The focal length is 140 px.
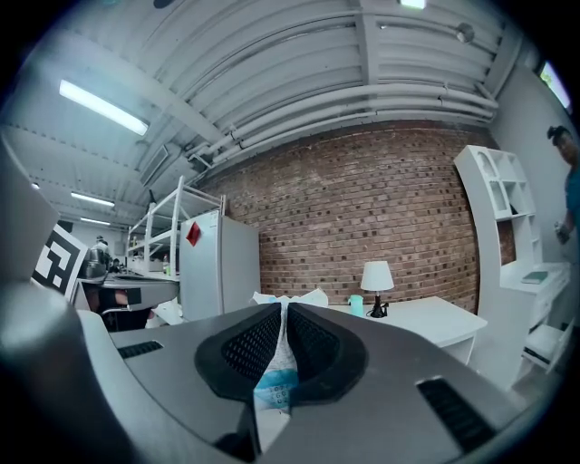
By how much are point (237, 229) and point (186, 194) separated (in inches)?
28.03

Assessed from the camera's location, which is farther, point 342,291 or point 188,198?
point 188,198

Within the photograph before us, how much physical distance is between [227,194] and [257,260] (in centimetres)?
99.3

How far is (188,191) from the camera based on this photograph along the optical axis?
1233 millimetres

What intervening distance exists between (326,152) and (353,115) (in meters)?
0.49

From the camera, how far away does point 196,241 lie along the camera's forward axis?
0.88 m

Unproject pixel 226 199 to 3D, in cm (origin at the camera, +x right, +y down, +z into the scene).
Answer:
(-75.8, -43.3, 155.7)

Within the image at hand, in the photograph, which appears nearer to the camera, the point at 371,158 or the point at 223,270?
the point at 223,270

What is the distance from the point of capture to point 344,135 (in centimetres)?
120.3

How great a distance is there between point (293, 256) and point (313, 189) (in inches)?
25.62

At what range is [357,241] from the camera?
1.05 meters

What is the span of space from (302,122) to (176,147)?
166.5cm

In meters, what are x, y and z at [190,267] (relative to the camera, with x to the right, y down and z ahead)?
(-0.725, 0.243, 0.878)

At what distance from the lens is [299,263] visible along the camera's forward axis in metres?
1.21

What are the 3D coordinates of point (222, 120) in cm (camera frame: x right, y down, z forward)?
(-80.7, -140.6, 129.3)

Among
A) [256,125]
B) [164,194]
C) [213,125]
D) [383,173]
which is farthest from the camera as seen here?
[164,194]

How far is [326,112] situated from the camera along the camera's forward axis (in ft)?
3.35

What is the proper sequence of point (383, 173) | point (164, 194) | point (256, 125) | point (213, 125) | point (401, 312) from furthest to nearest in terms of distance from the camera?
1. point (164, 194)
2. point (213, 125)
3. point (256, 125)
4. point (383, 173)
5. point (401, 312)

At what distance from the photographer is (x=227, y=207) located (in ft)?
5.25

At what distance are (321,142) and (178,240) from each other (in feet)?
5.66

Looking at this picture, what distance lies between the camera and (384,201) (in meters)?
1.00

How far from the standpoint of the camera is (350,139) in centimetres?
117.6
